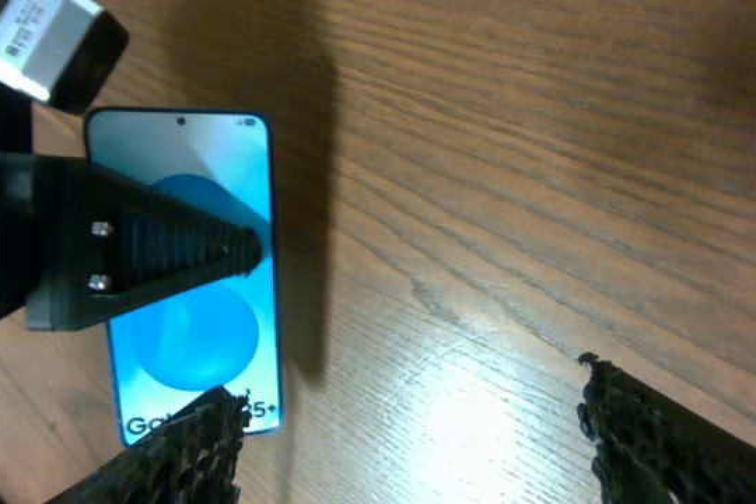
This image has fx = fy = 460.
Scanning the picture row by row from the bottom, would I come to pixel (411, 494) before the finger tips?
Yes.
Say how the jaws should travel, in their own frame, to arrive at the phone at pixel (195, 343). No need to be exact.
Move 4 in left, 2 in down and 4 in forward.
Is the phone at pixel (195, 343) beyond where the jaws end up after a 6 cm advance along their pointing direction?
yes
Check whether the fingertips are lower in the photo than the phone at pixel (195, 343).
Yes.
